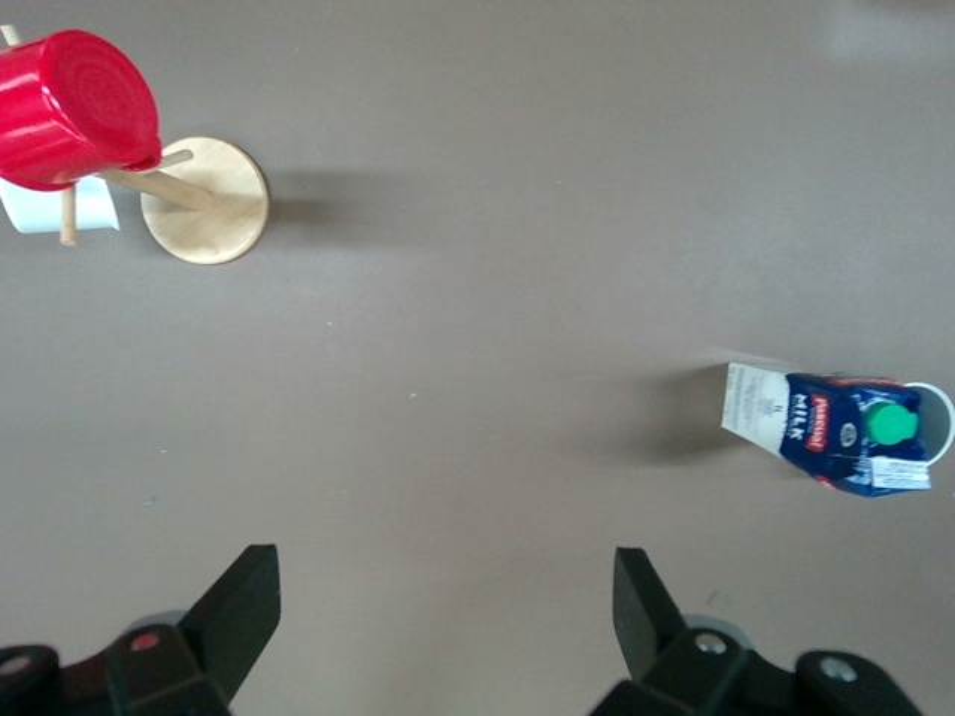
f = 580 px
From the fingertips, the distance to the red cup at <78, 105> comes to 30.1 cm.
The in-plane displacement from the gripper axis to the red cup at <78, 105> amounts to 19.4 cm to the left and 18.1 cm up.
